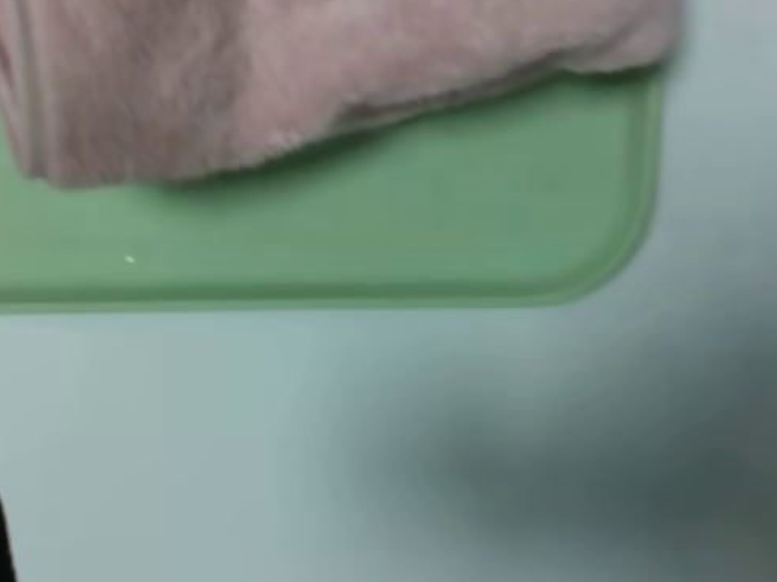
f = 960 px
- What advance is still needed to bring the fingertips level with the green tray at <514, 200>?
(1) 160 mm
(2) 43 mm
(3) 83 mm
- 1
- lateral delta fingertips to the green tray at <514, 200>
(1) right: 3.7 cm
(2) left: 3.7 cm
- 1
